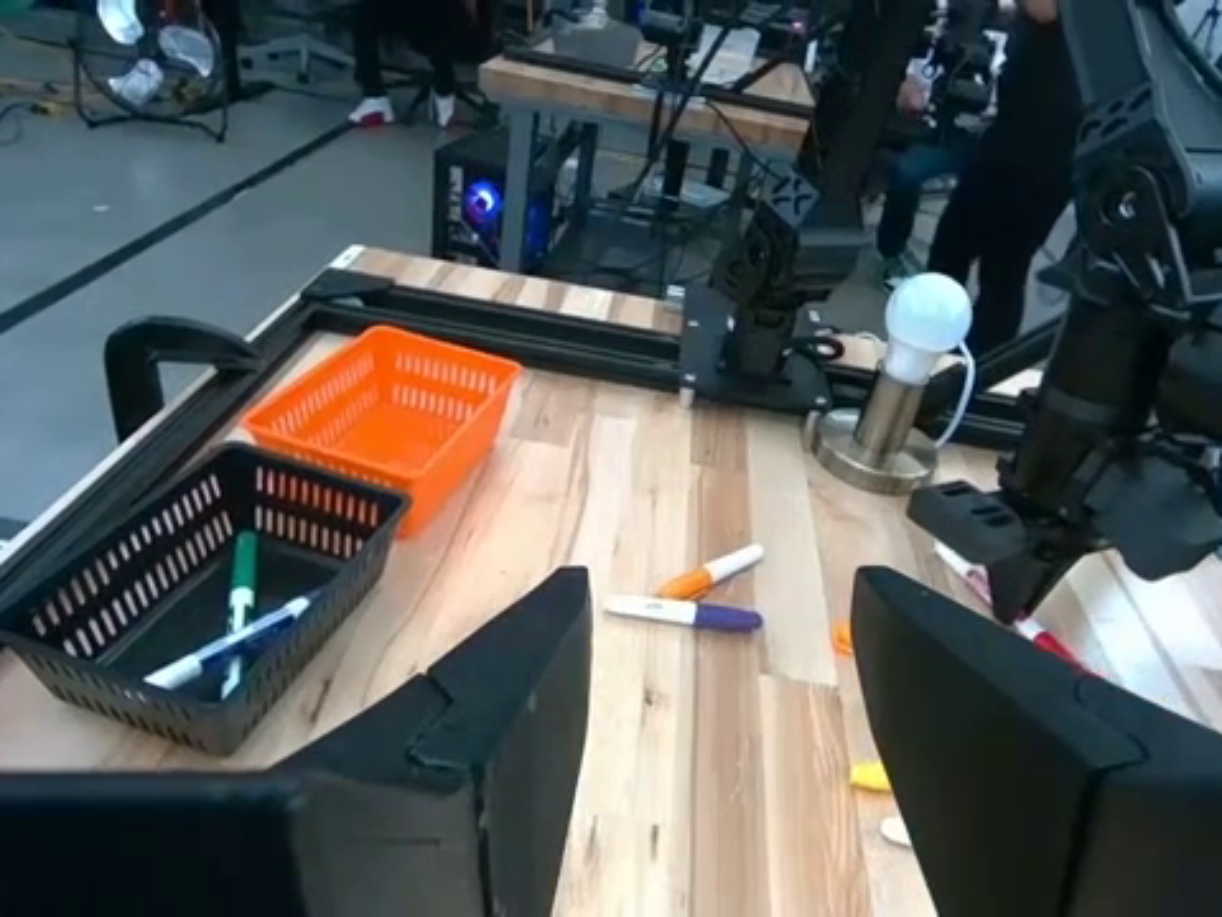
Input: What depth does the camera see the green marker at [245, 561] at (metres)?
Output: ~0.434 metres
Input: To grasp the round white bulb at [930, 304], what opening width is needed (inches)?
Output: ~2.1 inches
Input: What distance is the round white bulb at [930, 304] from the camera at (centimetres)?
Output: ~55.9 centimetres
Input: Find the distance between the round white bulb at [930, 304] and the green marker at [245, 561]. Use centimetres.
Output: ~45.2 centimetres
